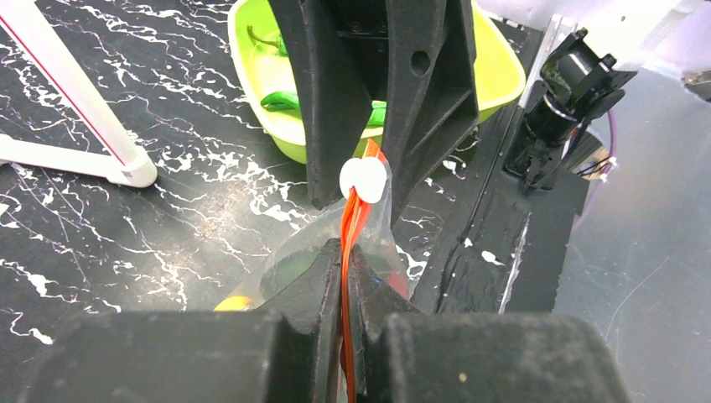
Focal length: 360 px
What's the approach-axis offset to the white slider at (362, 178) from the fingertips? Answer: 0.5 centimetres or so.
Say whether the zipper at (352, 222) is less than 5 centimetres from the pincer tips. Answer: yes
